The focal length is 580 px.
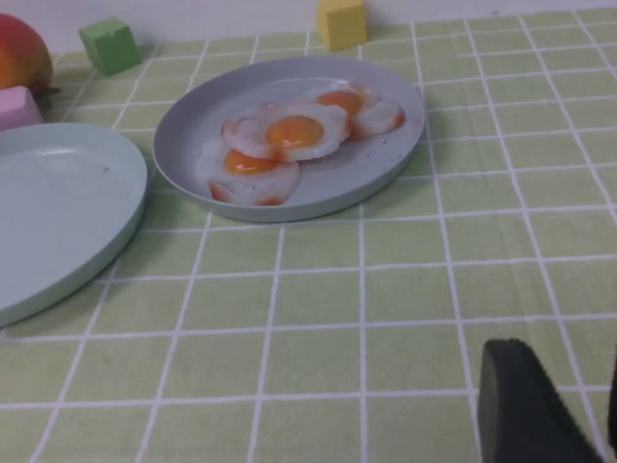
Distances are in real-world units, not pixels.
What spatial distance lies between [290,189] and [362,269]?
8.3cm

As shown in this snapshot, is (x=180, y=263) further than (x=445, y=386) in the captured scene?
Yes

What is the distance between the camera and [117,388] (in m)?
0.283

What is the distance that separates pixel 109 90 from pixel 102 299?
0.821ft

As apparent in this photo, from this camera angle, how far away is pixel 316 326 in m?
0.294

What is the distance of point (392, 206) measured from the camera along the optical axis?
1.163 ft

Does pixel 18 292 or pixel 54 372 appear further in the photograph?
pixel 18 292

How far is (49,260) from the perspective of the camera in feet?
1.167

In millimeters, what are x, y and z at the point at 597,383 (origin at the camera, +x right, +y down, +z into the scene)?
(127, 67, 250)

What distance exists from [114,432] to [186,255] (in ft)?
0.367

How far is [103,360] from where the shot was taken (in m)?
0.296

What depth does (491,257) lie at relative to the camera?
31.3 centimetres

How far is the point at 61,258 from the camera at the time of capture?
0.355 metres

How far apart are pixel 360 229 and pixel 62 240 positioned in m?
0.183

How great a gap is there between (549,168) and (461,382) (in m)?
0.170

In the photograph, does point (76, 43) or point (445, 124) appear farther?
point (76, 43)

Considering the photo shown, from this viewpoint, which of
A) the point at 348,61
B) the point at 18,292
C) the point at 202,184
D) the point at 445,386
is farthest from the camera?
the point at 348,61

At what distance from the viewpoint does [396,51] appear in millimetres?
503

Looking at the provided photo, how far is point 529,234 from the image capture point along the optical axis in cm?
32.3

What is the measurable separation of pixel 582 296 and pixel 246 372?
0.560 feet

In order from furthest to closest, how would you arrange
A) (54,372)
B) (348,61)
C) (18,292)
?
1. (348,61)
2. (18,292)
3. (54,372)

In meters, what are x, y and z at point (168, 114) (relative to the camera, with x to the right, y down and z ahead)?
(-0.101, -0.085, 0.429)

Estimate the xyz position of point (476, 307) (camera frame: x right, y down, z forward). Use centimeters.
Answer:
(8.5, 3.8, 28.9)
